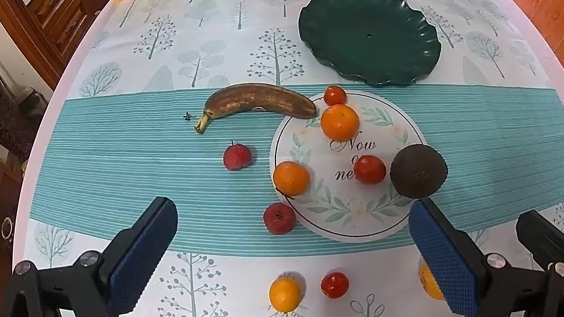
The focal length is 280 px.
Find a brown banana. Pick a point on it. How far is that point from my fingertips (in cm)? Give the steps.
Where the fingertips would meet: pixel (289, 194), depth: about 13.1 cm
Brown banana: pixel (229, 100), depth: about 34.6 cm
Ahead = object depth - fingertip depth = 34.6 - 13.1 = 21.5 cm
Right of the fingertips: about -7.6 cm
Down from the fingertips: about -6.2 cm
Total distance = sqrt(ahead^2 + right^2 + down^2) = sqrt(21.5^2 + (-7.6)^2 + (-6.2)^2) = 23.6 cm
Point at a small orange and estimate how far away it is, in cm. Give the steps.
Location: (340, 120)
Opposite edges: (320, 122), (359, 122)
Apparent size = 359 - 320 = 39 px
Actual size: about 4.7 cm
Depth = focal length * actual size / apparent size = 280 * 4.7 / 39 = 33.7 cm
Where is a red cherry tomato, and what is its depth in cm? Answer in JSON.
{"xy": [335, 285], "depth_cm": 23.3}
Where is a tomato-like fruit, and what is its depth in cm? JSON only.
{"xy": [370, 171], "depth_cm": 29.5}
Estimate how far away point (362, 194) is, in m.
0.306
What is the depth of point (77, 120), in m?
0.370
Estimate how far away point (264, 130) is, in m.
0.354
